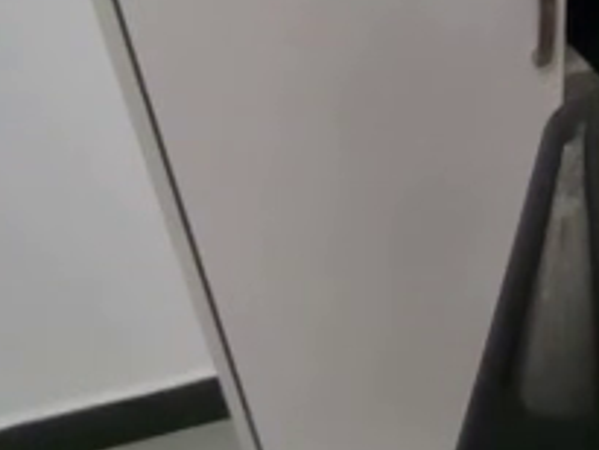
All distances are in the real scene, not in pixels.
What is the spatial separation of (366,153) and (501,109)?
0.098 m

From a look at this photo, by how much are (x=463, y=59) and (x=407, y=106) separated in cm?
4.9

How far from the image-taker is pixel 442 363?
2.790ft

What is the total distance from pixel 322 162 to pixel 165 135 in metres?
0.104

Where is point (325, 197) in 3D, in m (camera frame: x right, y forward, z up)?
(0.020, 0.690, 0.019)

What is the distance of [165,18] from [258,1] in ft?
0.173

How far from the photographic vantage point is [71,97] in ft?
3.235

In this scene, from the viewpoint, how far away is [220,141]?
641 millimetres

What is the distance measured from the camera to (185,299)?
1.196m

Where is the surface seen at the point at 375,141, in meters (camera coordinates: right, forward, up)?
(0.052, 0.663, 0.057)

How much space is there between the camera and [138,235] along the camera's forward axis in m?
1.117

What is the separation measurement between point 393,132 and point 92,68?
1.316 ft

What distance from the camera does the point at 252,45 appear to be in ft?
1.959

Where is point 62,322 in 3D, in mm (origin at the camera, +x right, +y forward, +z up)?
(-256, 1193, -109)

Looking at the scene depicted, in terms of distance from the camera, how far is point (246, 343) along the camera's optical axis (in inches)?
30.64

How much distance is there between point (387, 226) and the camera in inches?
28.33

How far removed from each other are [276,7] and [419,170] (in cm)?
17.1

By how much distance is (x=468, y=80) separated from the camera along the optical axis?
25.15 inches
